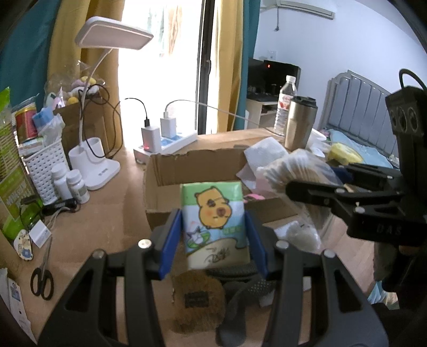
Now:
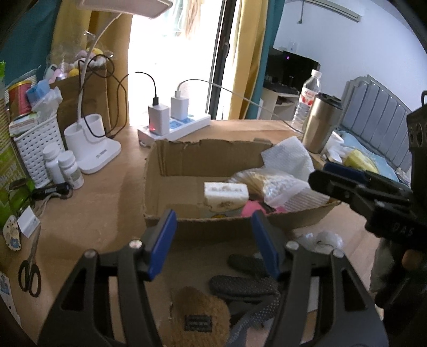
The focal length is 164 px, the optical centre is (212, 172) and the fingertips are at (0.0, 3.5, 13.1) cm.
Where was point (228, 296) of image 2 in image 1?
[222, 277]
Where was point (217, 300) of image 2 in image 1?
[211, 278]
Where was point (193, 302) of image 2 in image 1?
[191, 281]
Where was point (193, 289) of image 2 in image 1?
[191, 272]
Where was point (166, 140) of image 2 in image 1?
[159, 154]
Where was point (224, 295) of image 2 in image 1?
[219, 277]
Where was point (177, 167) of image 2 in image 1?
[171, 177]
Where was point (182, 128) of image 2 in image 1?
[172, 145]
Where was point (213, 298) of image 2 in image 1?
[208, 277]
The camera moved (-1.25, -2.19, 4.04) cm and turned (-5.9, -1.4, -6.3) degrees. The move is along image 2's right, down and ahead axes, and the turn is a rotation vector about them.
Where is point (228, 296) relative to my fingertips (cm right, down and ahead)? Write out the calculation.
Match in image 1: (222, 277)
Lens distortion: too large to triangulate
Estimated depth ≈ 13.0 cm
Right of the camera ≈ 1.6 cm
Down from the camera ≈ 12.4 cm
Offset = (right, down, depth) − fingertips = (1.6, 12.4, 13.0) − (0.0, 3.5, 13.1) = (1.6, 8.9, -0.1) cm
Would the fingertips close on that exact spot? no
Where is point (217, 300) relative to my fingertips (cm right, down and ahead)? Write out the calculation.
Match in image 1: (211, 278)
Lens distortion: too large to triangulate
Estimated depth ≈ 11.5 cm
Right of the camera ≈ 0.5 cm
Down from the camera ≈ 11.6 cm
Offset = (right, down, depth) − fingertips = (0.5, 11.6, 11.5) − (0.0, 3.5, 13.1) = (0.5, 8.1, -1.6) cm
Would the fingertips close on that exact spot? no
